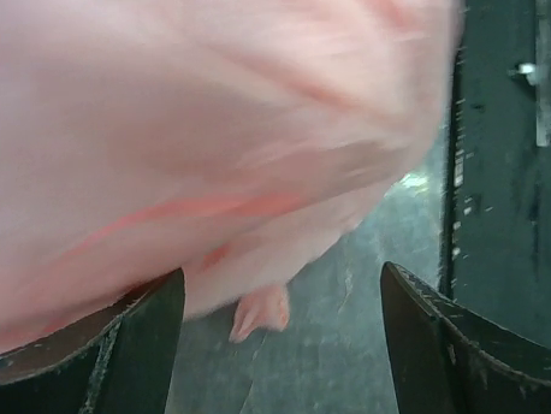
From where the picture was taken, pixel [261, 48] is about 10.3 cm away.
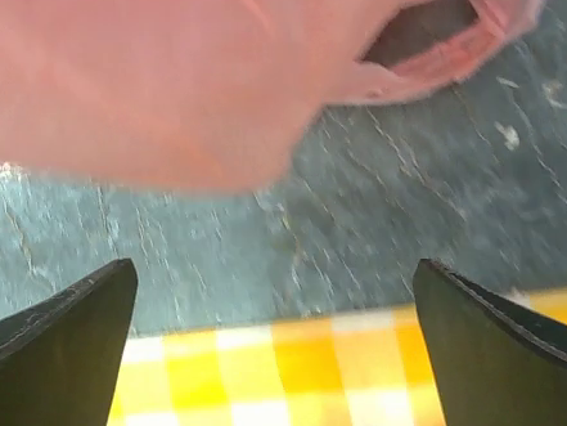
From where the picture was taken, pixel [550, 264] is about 20.2 cm away.
